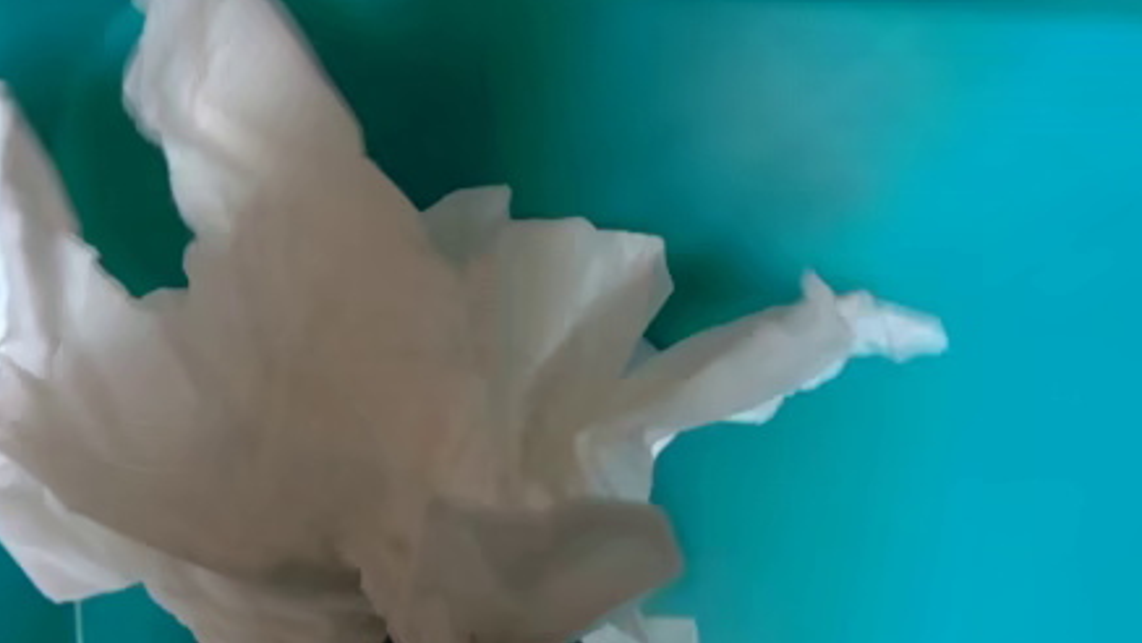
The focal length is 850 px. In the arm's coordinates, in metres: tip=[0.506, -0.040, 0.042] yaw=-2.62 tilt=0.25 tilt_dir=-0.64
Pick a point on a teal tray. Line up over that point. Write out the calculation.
Teal tray: at (931, 79)
Going straight down, the gripper lands at: (505, 458)
Offset right in the image ≈ 0.058 m
Offset up in the image ≈ 0.060 m
Image right, in the arm's axes = (cos(yaw), sin(yaw)) = (cos(-2.62), sin(-2.62)) = (-0.867, -0.498)
Image up, in the arm's axes = (-sin(yaw), cos(yaw)) = (0.498, -0.867)
Move = offset right × image right + offset up × image up = 0.058 × (-0.867, -0.498) + 0.060 × (0.498, -0.867) = (-0.020, -0.081) m
New position = tip + move = (0.506, -0.040) + (-0.020, -0.081) = (0.486, -0.121) m
Distance to move = √((-0.020)² + (-0.081)²) = 0.083 m
Lined up already (within 0.02 m)? 0.083 ≥ 0.02, so no
